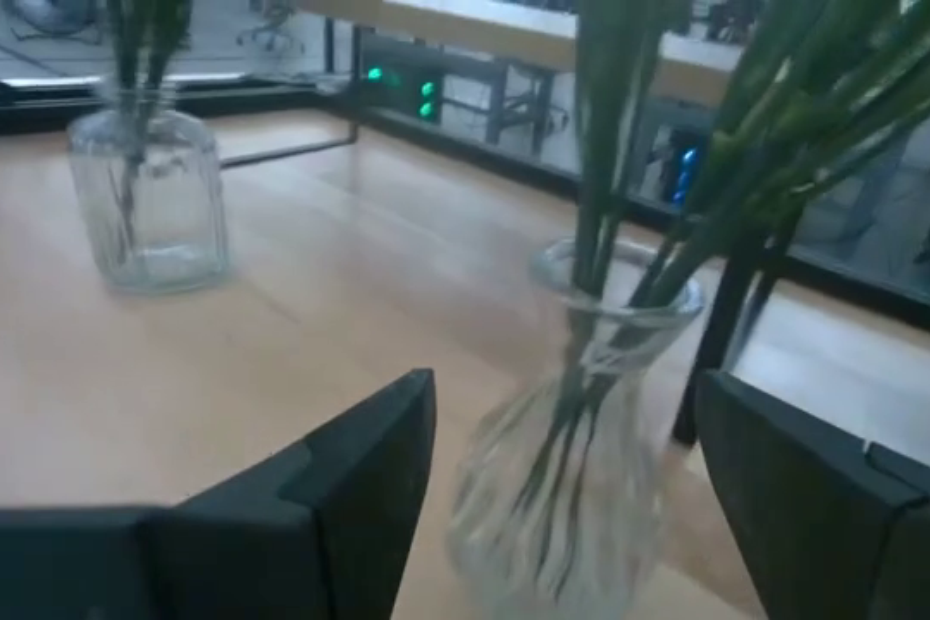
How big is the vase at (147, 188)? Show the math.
Real size: about 9.5 cm
Opposite edges: (138, 92), (157, 291)
Size in the image = sqrt((157 - 138)^2 + (291 - 92)^2) = 200 px
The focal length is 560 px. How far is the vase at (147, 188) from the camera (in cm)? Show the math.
Distance from the camera = focal length * real size / size in the image = 560 * 9.5 / 200 = 26.6 cm
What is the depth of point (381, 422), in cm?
7.9
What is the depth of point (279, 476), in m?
0.064
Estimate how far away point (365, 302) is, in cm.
30.5
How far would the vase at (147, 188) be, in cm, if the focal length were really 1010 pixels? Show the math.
Distance from the camera = focal length * real size / size in the image = 1010 * 9.5 / 200 = 48.0 cm
